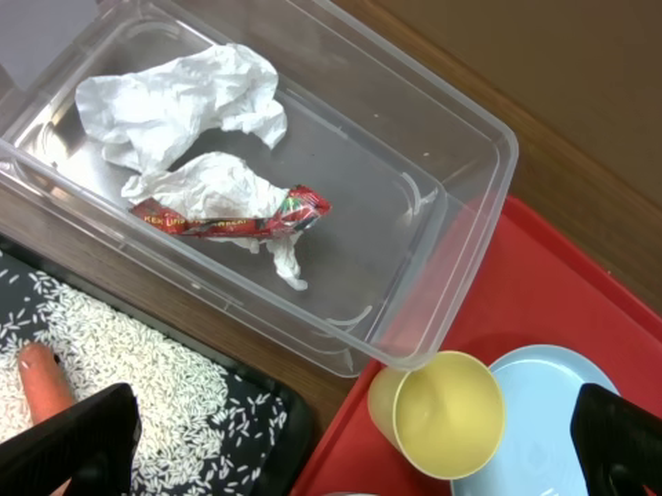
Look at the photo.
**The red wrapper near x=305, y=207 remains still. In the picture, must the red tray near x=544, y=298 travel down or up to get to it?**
Up.

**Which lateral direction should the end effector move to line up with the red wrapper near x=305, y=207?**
Left.

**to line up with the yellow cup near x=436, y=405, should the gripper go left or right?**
Right.

